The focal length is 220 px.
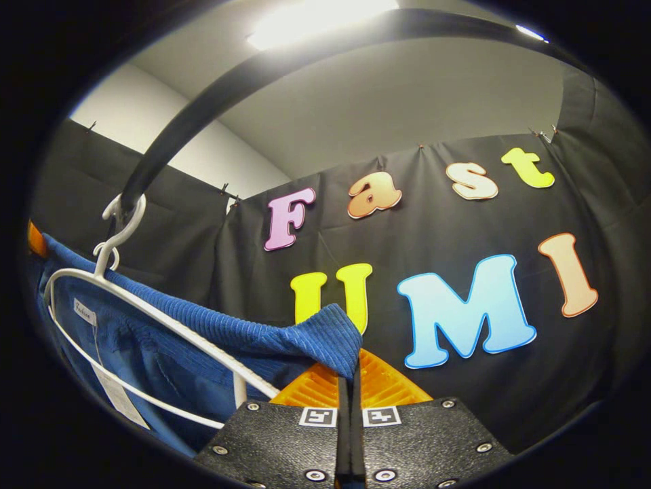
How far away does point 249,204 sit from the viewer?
3.732 ft

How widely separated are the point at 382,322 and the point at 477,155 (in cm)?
79.0

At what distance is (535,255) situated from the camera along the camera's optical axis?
1.287ft

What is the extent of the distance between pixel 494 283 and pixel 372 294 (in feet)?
1.157

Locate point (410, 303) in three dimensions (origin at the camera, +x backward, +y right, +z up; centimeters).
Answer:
(-52.9, 22.5, -18.1)

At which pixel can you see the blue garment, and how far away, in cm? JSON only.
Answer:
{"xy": [186, 352], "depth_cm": 13.5}

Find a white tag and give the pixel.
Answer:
(110, 394)

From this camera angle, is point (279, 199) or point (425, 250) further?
point (279, 199)

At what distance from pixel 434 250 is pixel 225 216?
1119mm

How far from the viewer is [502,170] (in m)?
0.557

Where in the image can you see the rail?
[220, 81]

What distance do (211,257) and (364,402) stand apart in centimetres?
118.5

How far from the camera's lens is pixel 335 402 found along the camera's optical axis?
7.4 cm

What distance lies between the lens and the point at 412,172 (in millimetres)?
748

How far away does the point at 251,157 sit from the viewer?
217.3cm

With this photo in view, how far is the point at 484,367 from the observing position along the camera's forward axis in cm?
33.4

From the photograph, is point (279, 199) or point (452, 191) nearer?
point (452, 191)

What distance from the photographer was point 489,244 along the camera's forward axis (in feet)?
1.613

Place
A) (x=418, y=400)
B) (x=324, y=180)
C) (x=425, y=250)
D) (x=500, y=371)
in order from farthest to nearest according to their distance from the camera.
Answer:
(x=324, y=180) → (x=425, y=250) → (x=500, y=371) → (x=418, y=400)

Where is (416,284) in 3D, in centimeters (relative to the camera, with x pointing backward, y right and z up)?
(-54.7, 24.7, -12.5)
